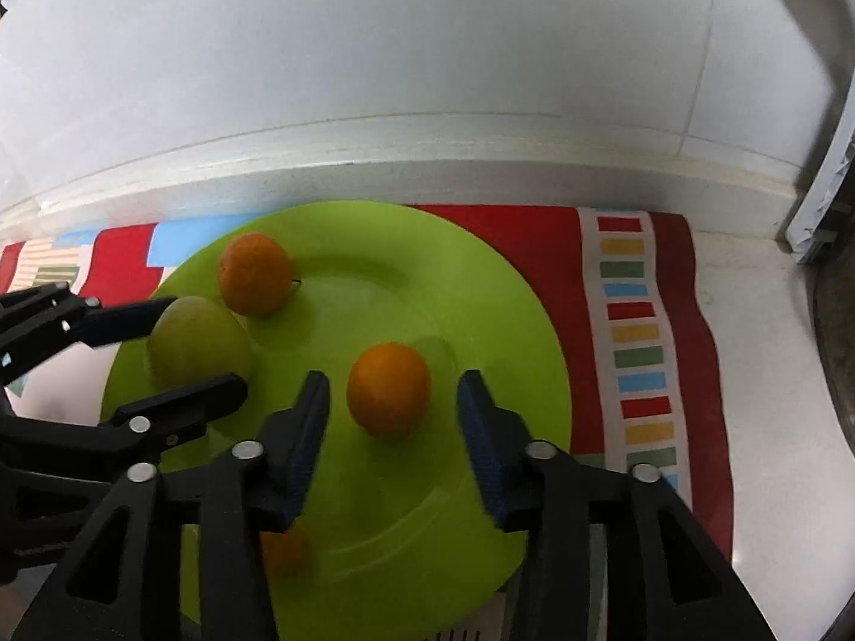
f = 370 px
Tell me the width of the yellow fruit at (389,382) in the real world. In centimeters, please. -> About 3.0cm.
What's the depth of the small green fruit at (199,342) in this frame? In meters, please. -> About 0.130m.
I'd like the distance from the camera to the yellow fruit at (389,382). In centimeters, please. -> About 12.6cm.
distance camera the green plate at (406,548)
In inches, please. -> About 4.1in.
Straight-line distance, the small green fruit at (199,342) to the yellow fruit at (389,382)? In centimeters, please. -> About 7.6cm.
